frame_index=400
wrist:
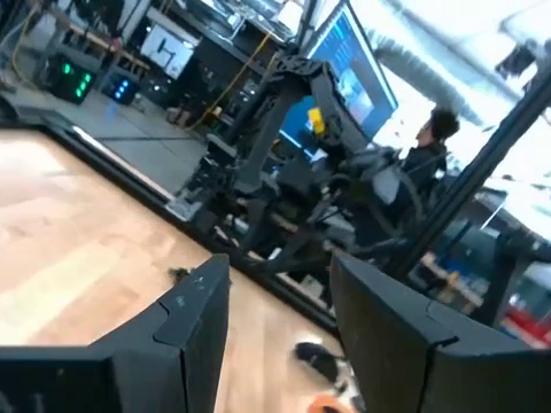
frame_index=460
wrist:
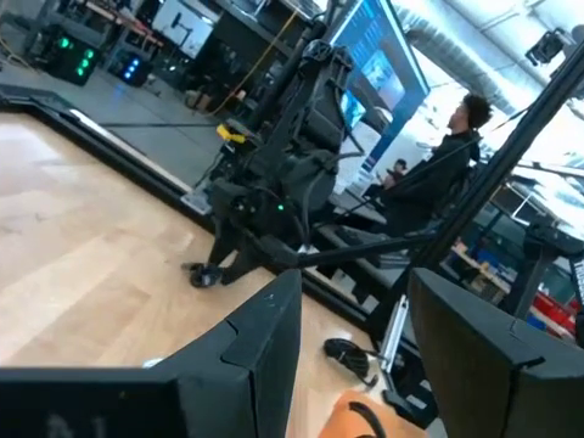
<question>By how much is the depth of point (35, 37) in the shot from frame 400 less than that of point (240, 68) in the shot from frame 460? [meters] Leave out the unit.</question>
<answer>1.462</answer>
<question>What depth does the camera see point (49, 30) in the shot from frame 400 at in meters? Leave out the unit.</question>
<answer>3.874</answer>
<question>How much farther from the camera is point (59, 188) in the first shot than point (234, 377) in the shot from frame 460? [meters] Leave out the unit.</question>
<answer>0.481</answer>
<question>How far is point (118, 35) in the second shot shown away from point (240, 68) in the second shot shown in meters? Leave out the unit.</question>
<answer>1.479</answer>
